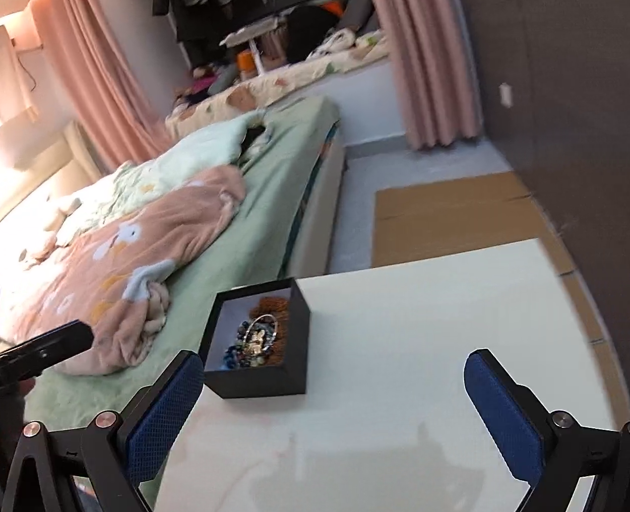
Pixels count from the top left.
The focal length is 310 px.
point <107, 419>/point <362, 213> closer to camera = point <107, 419>
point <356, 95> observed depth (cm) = 155.5
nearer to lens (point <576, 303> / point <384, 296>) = point <384, 296>
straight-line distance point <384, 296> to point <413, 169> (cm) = 130.4
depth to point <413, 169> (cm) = 148.7
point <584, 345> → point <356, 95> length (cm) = 167.3
